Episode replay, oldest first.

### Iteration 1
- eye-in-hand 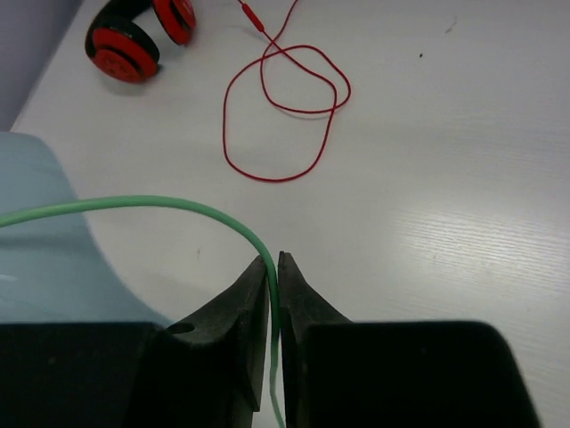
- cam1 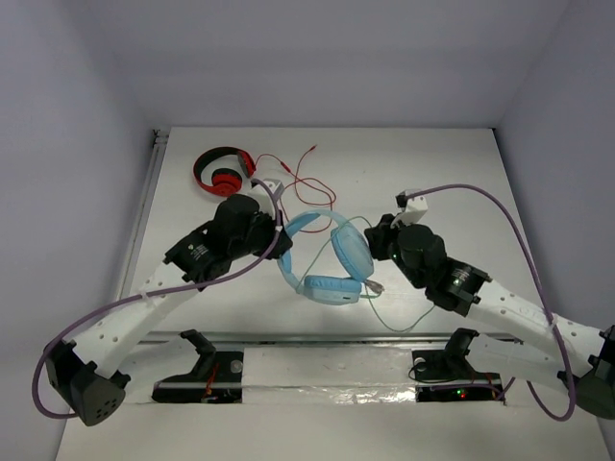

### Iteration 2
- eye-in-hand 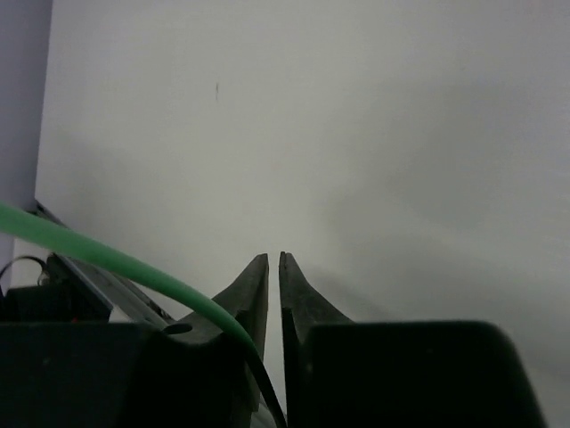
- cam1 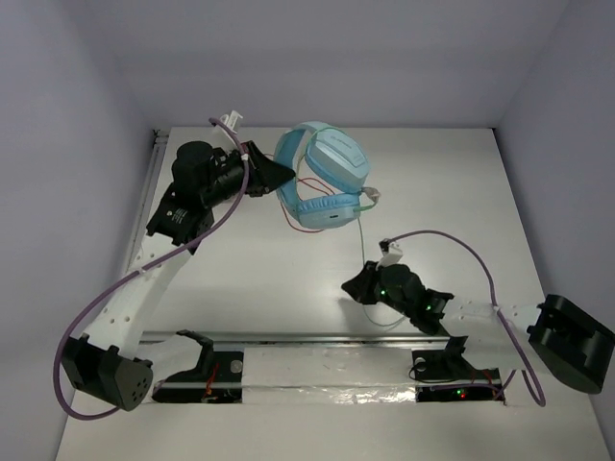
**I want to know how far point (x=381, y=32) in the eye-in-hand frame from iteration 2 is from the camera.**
Approx. 17.4cm

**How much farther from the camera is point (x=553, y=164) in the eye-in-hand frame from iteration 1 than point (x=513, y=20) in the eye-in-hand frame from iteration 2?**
18.1cm

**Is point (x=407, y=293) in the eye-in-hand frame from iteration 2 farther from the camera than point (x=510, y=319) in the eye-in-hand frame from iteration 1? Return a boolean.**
False

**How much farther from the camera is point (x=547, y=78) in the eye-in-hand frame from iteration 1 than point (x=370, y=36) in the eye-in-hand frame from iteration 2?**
16.8cm

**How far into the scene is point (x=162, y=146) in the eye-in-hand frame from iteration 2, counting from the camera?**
Approx. 30.7cm

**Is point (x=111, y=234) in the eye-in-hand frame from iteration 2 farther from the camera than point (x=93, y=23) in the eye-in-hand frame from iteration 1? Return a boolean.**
False

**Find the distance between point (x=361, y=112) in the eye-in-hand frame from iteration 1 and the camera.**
Approx. 39.6cm

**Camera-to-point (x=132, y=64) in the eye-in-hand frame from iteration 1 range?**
Approx. 47.1cm

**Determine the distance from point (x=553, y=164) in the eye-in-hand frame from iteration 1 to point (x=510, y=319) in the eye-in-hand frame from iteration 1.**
Approx. 14.8cm

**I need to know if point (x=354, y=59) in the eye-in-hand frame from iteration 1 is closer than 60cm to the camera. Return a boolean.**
True

